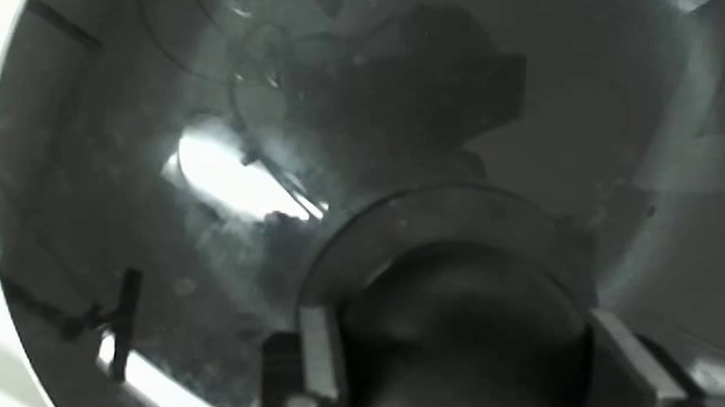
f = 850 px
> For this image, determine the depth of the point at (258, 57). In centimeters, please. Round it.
I'd estimate 22 cm.
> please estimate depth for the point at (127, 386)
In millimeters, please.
Its depth is about 211 mm.
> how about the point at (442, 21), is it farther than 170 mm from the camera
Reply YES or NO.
YES
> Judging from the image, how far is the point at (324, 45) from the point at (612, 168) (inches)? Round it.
~3 in
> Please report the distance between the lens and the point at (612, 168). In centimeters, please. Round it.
Its depth is about 22 cm.
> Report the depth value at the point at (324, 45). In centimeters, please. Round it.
Maybe 22 cm.
